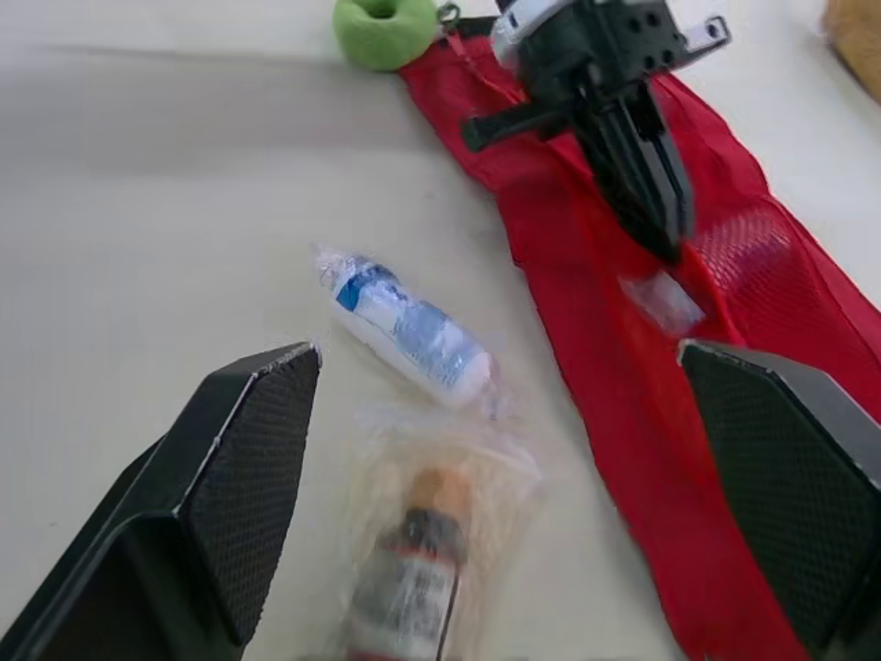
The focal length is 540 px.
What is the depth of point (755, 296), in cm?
24.1
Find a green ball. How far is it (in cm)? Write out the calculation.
Pixel: (384, 29)
Endpoints: (335, 36), (435, 36)
Size in the image = 435 - 335 = 100 px
True size ≈ 5.5 cm
Distance = focal length · true size / size in the image = 540 · 5.5 / 100 = 29.7 cm
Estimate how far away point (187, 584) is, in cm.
6.1
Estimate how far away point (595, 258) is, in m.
0.240
